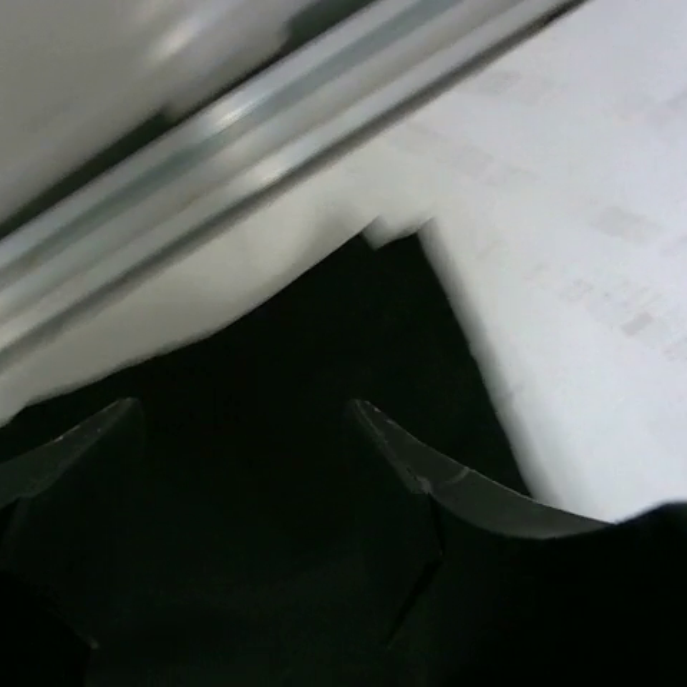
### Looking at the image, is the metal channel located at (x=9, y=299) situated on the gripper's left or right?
Left.

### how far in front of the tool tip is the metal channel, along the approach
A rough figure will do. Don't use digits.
Nine centimetres.

